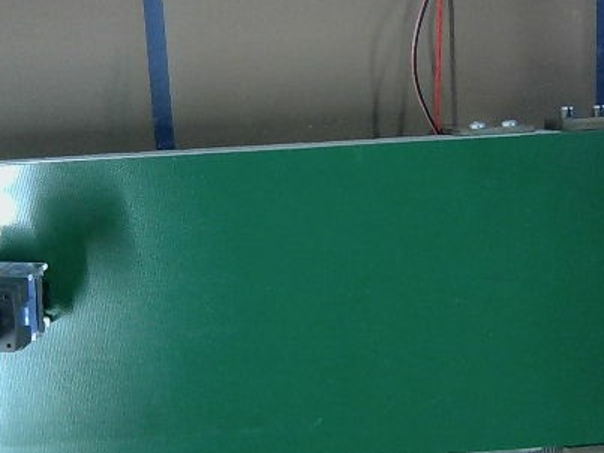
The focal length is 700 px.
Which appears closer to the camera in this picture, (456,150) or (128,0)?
(456,150)

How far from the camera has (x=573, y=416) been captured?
1.063 feet

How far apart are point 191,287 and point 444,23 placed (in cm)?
18.9

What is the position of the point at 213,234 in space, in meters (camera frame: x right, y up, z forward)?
(-0.039, -0.004, 0.311)

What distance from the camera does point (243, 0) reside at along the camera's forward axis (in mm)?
363

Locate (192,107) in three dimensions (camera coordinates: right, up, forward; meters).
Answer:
(-0.058, 0.063, 0.371)

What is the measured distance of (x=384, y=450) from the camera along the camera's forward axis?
326 millimetres

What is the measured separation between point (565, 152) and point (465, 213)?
5.1 cm

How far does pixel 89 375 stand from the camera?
321mm

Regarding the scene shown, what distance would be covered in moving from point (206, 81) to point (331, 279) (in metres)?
0.131

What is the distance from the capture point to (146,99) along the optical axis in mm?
370

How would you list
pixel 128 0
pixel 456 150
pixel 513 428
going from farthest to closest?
1. pixel 128 0
2. pixel 513 428
3. pixel 456 150

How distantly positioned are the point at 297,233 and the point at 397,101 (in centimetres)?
10.6

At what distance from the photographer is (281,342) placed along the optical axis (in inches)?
12.56

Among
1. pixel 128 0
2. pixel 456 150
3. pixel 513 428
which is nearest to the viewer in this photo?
pixel 456 150

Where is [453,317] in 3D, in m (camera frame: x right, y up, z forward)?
(0.069, -0.042, 0.317)

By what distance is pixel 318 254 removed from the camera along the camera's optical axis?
31.3cm

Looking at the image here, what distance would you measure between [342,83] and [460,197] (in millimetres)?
101

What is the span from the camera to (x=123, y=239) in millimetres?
312

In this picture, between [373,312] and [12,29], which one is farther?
[12,29]

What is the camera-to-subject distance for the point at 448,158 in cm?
30.5

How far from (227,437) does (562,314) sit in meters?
0.166

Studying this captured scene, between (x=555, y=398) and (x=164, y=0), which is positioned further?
(x=164, y=0)
